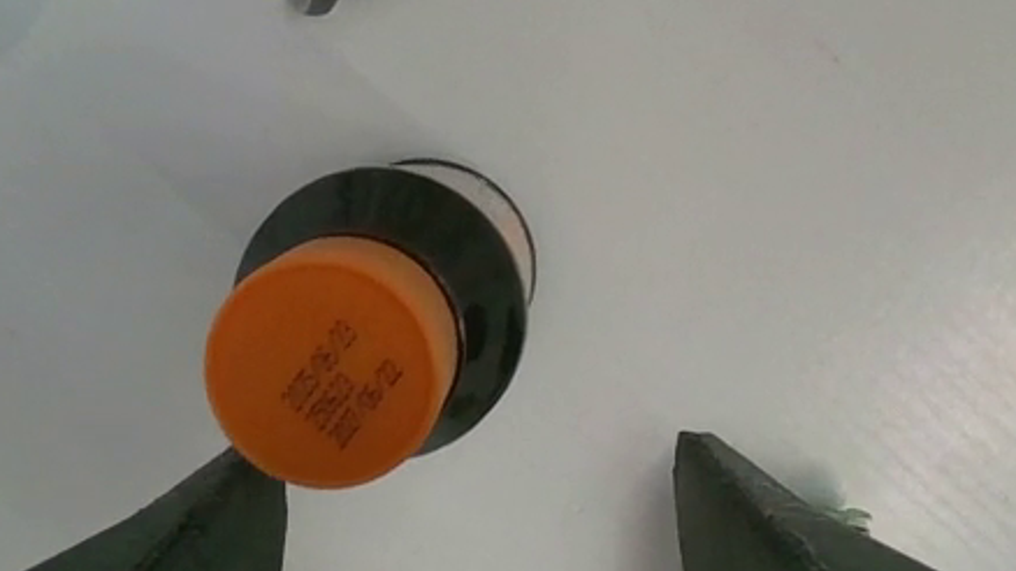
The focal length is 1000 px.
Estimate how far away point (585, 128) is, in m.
0.20
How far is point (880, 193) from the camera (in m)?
0.20
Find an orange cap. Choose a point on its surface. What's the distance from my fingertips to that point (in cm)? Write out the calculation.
Where the fingertips would meet: pixel (478, 456), depth ~ 14.9 cm
Orange cap: pixel (330, 349), depth ~ 11.7 cm
Forward = object depth - fingertip depth = 11.7 - 14.9 = -3.2 cm
Right of the fingertips ~ -1.7 cm
Down from the fingertips ~ -1.6 cm
Distance = sqrt(forward**2 + right**2 + down**2) = sqrt((-3.2)**2 + (-1.7)**2 + (-1.6)**2) = 4.0 cm
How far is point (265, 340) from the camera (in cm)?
11.7
